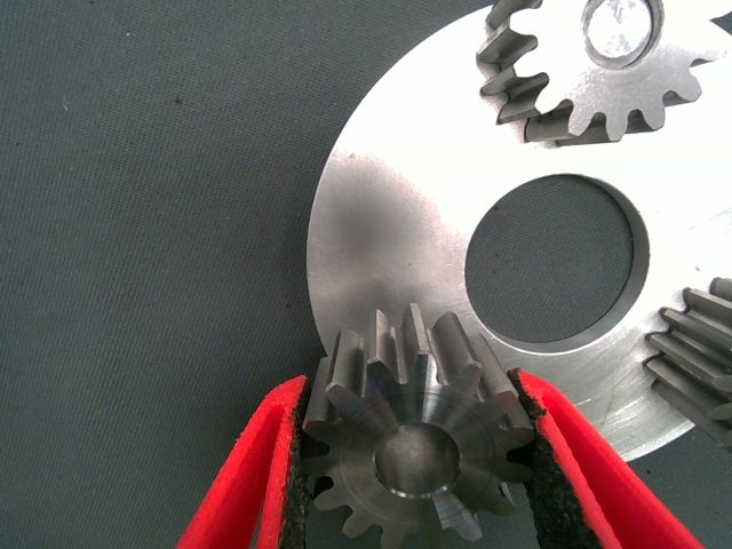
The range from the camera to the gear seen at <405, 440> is 80 mm.
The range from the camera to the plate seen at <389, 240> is 113 mm.
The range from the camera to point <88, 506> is 140 mm.
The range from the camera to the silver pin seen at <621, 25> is 78 mm.
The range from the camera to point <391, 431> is 79 mm.
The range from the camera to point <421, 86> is 103 mm.
